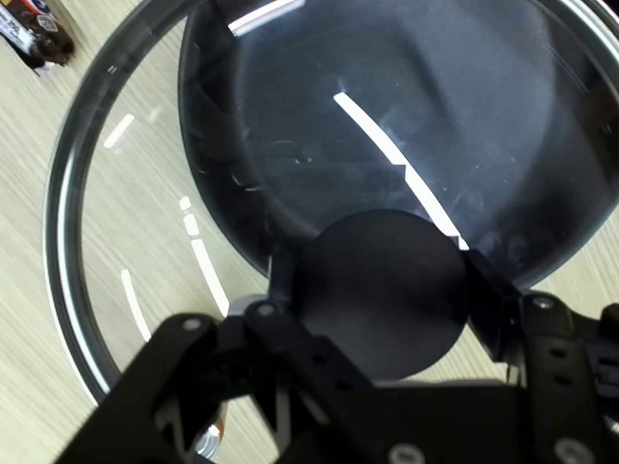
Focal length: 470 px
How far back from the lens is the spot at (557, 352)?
3.8 inches
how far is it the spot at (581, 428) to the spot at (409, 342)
3.0 inches
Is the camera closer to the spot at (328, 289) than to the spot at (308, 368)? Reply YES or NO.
NO
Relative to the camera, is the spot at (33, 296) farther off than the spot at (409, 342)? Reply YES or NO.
YES
